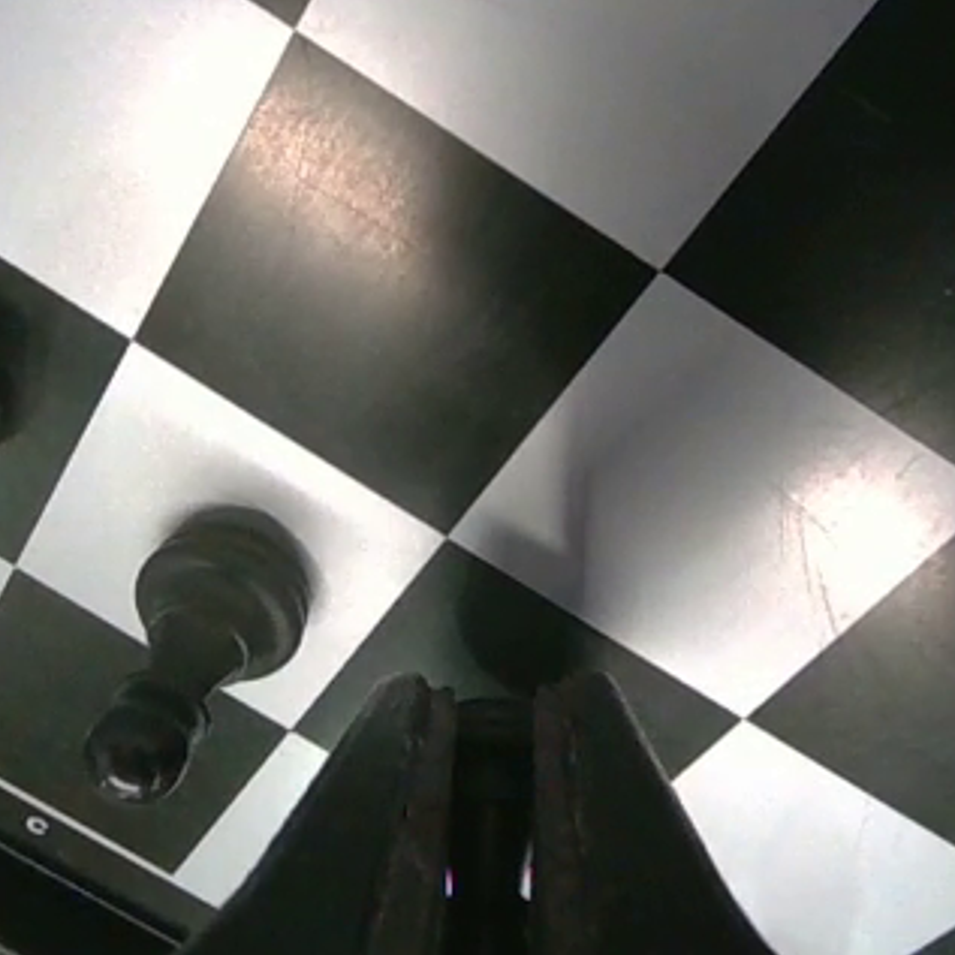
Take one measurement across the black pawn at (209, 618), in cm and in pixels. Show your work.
Physical size ≈ 2.5 cm
Edges: (87, 754), (287, 533)
Size in the image = √((287 − 87)² + (754 − 533)²) = 298 px
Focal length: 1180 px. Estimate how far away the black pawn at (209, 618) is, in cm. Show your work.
Depth = focal length × physical size ÷ size in the image = 1180 × 2.5 ÷ 298 = 9.9 cm
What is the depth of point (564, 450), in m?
0.096
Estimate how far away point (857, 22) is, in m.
0.076
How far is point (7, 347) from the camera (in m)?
0.102
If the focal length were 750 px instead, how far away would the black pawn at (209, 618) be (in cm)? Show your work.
Depth = focal length × physical size ÷ size in the image = 750 × 2.5 ÷ 298 = 6.3 cm
